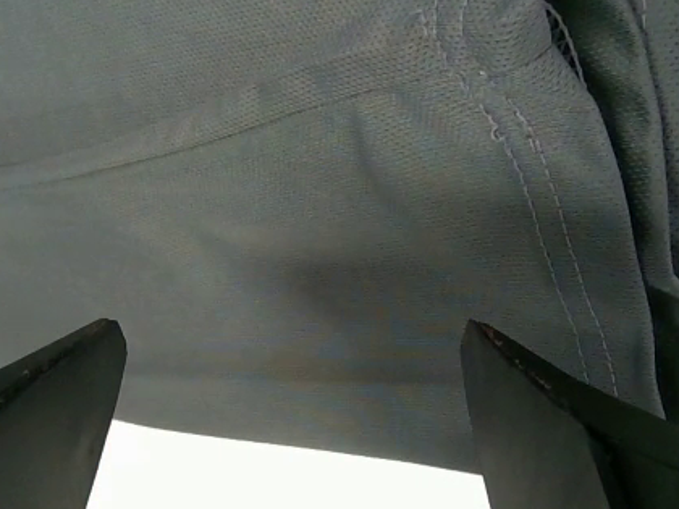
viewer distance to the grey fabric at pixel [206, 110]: 7 inches
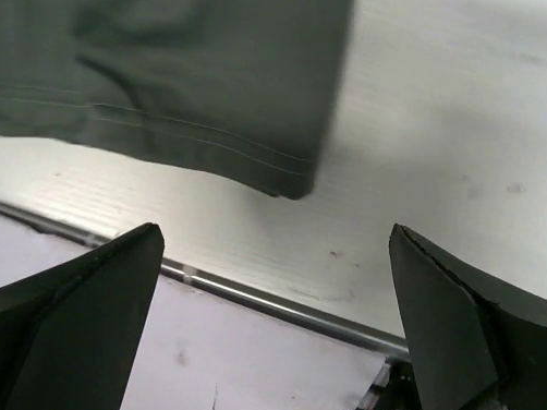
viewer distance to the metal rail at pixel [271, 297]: 10 inches
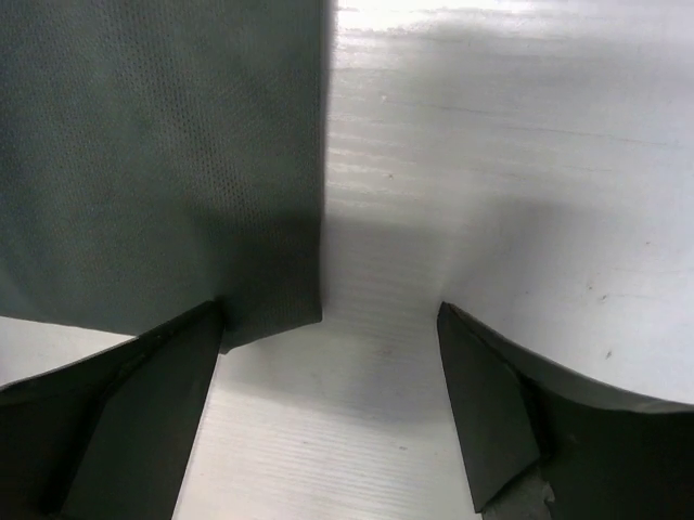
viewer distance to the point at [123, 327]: 7 inches
